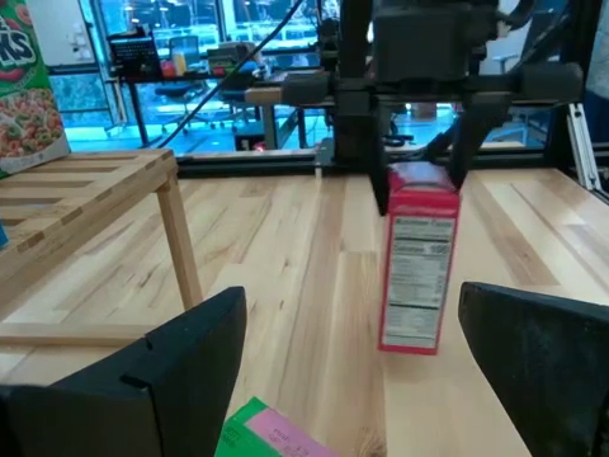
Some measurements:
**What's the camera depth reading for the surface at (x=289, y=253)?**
about 50.3 centimeters

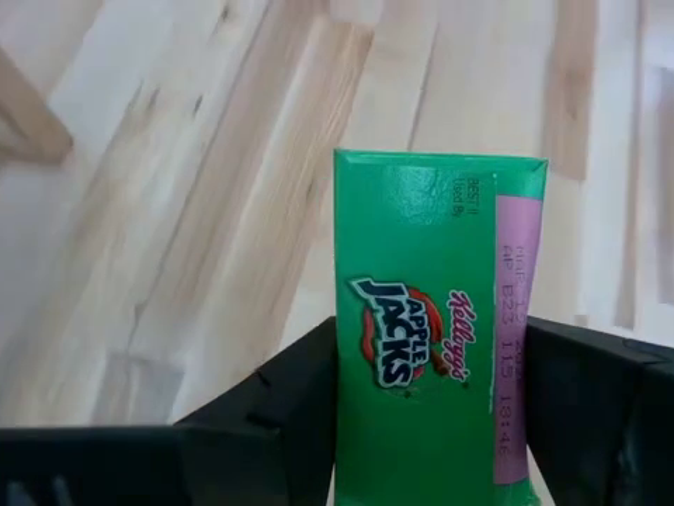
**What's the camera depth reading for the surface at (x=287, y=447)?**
about 6.2 centimeters

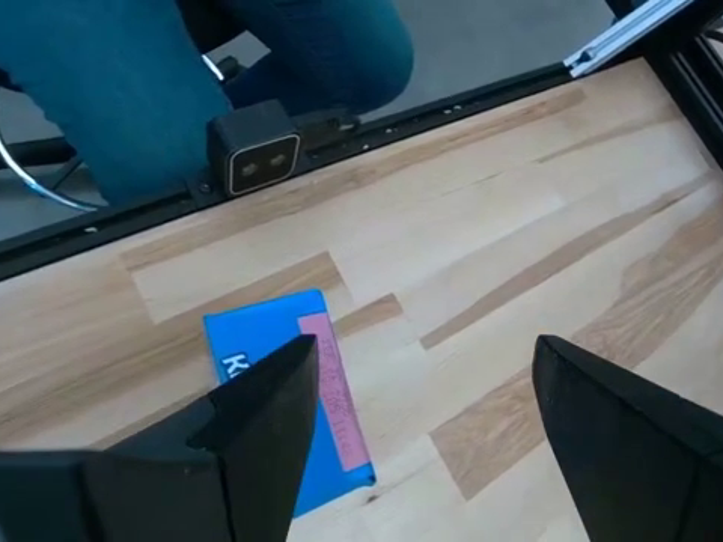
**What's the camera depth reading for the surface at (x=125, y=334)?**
about 27.3 centimeters

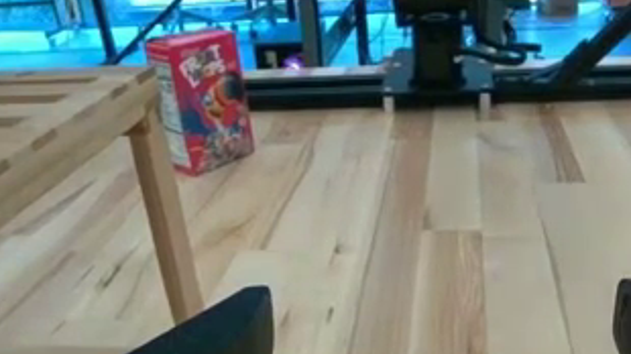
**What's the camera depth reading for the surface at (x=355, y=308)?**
about 40.9 centimeters

